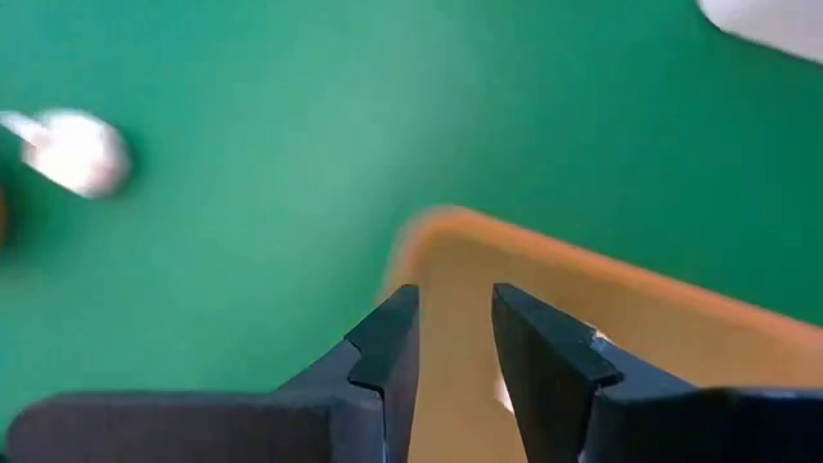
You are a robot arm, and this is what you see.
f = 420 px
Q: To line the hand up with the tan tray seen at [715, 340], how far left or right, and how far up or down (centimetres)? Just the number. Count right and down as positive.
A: (15.5, 7.6)
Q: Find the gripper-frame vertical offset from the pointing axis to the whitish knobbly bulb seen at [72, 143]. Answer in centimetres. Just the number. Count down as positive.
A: -3.1
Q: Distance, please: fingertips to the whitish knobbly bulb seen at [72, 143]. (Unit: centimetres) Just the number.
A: 19.1
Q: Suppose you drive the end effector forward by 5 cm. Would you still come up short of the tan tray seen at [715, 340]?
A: yes
